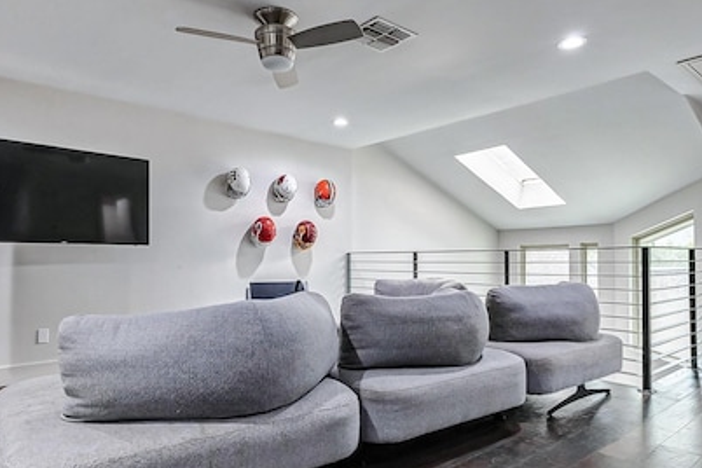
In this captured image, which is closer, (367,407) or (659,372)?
(367,407)

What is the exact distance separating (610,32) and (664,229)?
3893 millimetres

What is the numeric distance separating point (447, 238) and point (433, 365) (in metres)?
4.93

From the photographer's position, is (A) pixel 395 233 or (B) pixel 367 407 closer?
(B) pixel 367 407

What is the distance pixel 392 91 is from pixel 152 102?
212 cm

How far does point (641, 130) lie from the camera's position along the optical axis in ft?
14.9

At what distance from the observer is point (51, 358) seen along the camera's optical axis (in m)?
3.88

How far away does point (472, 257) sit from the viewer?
725cm

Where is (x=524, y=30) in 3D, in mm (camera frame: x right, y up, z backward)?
(1083, 1252, -2941)

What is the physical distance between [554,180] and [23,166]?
18.0 feet

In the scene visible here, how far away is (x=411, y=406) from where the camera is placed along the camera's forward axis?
2.03m

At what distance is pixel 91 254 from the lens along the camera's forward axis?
4090mm

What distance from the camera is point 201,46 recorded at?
320 centimetres

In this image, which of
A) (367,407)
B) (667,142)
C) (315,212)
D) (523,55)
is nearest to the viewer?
(367,407)

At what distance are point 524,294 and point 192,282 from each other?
312 cm

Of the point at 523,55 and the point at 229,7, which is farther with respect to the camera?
the point at 523,55

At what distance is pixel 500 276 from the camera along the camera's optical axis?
7.54 m

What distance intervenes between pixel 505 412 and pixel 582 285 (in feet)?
3.50

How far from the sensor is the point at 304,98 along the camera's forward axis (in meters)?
4.21

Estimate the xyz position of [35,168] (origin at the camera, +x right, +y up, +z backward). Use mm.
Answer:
(-2359, 481, -3679)

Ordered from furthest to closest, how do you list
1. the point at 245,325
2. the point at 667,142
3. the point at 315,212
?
the point at 315,212 > the point at 667,142 > the point at 245,325

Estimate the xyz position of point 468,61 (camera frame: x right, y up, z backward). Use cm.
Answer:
(86, 123, -343)

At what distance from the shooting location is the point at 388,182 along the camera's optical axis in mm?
6479
